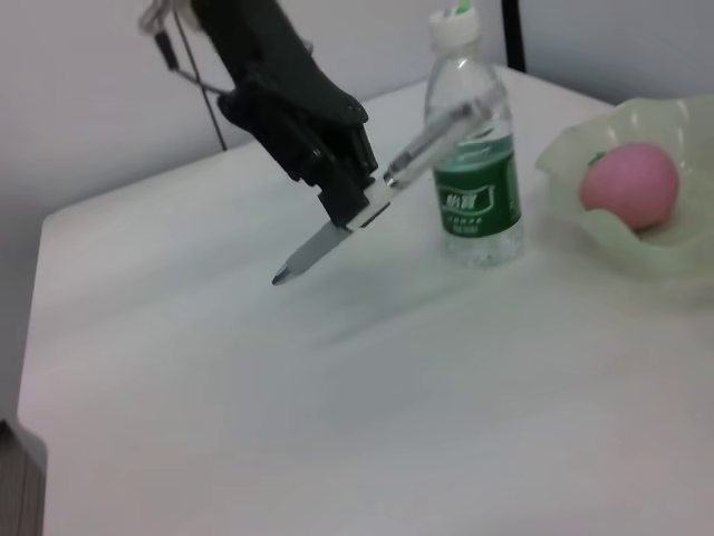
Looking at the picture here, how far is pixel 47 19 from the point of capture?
72.5cm

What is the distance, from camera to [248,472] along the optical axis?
38.7 cm

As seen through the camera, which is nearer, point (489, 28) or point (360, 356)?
point (360, 356)

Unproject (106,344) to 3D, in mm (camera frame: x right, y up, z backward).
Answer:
(-203, -59, -536)

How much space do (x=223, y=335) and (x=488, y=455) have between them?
0.233 m

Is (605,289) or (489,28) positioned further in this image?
(489,28)

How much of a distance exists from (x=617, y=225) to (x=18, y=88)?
64.8cm

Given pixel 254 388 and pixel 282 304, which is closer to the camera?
pixel 254 388

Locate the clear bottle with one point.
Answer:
(475, 168)

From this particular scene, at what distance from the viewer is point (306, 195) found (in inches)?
27.07

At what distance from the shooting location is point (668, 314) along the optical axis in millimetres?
418

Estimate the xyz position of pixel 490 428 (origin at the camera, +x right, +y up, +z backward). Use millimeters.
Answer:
(69, -87, -373)

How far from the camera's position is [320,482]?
1.208 ft

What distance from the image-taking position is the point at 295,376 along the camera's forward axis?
448 millimetres

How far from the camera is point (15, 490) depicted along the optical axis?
1.413 m

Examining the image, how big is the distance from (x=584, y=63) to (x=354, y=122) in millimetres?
509

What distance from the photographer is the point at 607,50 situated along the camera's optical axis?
742 mm

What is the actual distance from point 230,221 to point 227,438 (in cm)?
30.7
